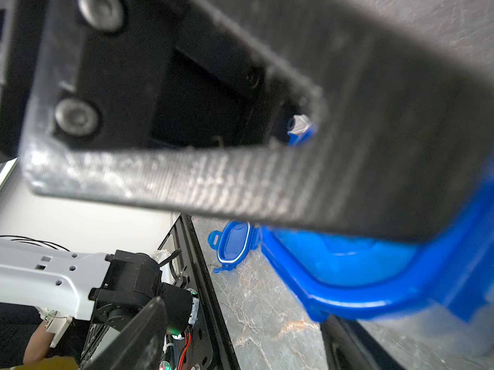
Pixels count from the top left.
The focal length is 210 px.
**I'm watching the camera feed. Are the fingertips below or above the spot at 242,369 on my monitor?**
Above

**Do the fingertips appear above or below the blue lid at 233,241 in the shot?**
Below

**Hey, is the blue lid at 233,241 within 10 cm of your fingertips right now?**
No

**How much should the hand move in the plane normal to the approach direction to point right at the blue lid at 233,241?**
1.9 cm left, 15.3 cm down

